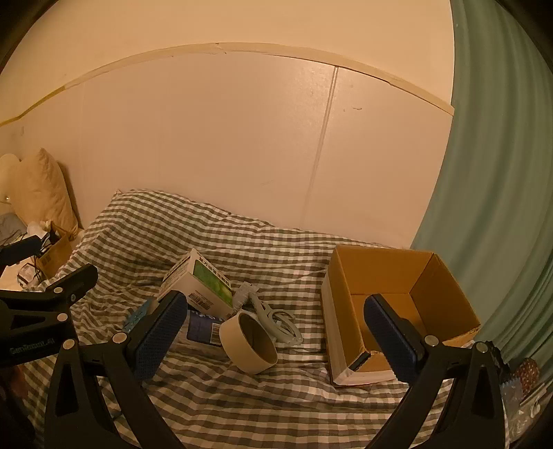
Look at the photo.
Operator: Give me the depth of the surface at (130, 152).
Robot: 0.462 m
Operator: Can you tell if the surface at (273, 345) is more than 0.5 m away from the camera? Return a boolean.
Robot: false
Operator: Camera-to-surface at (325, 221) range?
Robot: 0.512 m
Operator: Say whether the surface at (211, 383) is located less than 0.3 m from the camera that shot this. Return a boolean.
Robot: true
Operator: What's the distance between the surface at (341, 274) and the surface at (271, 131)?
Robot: 0.331 m
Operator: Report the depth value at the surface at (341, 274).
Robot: 0.263 m
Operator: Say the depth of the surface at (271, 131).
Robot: 0.425 m
